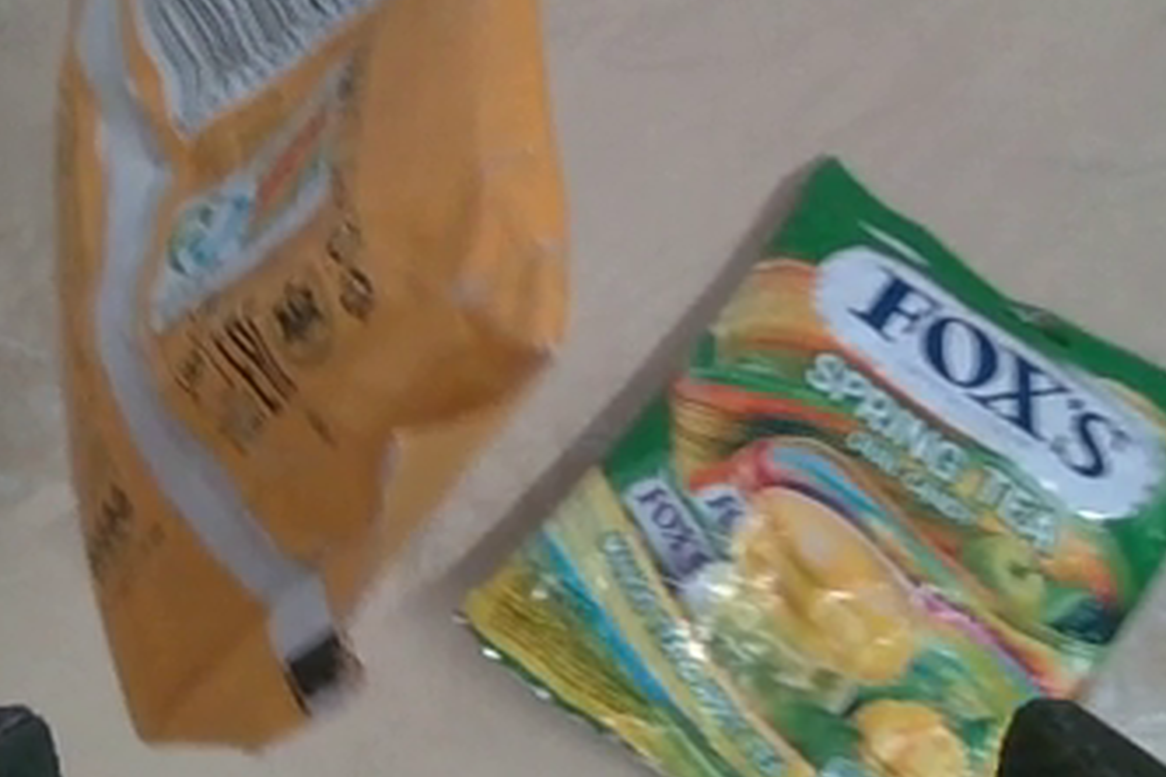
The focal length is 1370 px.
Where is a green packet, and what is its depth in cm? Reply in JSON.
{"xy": [884, 526], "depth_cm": 33.2}
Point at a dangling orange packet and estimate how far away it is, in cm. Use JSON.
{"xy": [306, 176], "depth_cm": 14.8}
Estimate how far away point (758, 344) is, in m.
0.35
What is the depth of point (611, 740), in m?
0.32
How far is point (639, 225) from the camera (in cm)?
39.3
